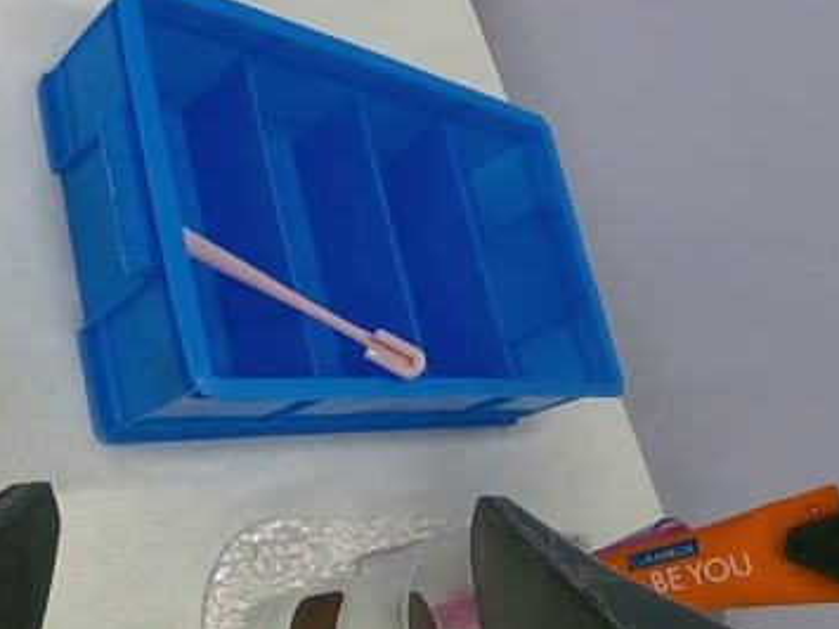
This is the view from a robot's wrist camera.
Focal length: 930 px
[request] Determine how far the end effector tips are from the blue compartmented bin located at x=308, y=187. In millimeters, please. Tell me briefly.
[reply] 433 mm from the fingertips.
